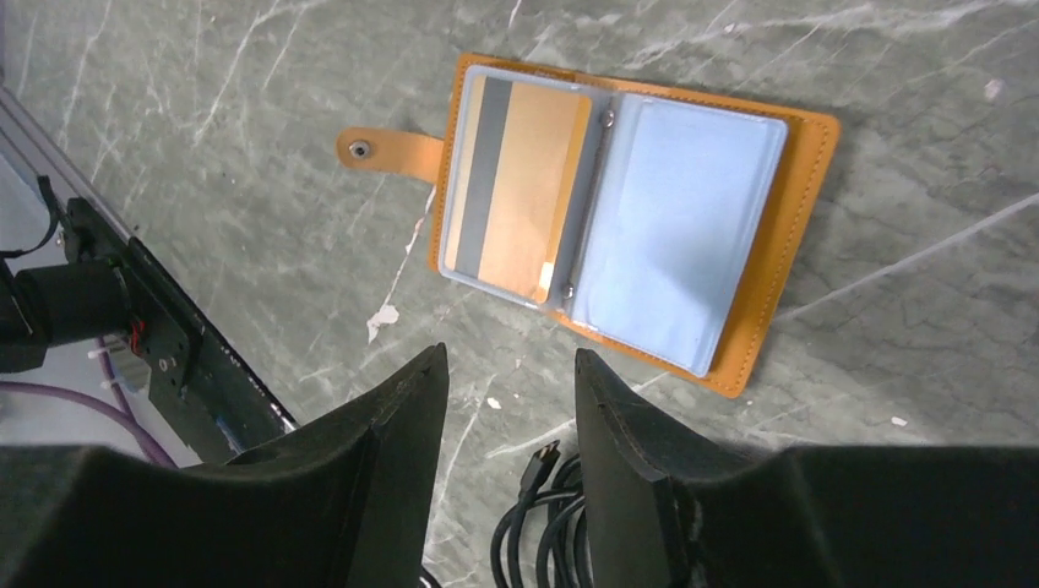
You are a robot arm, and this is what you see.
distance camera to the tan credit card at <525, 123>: 214 millimetres
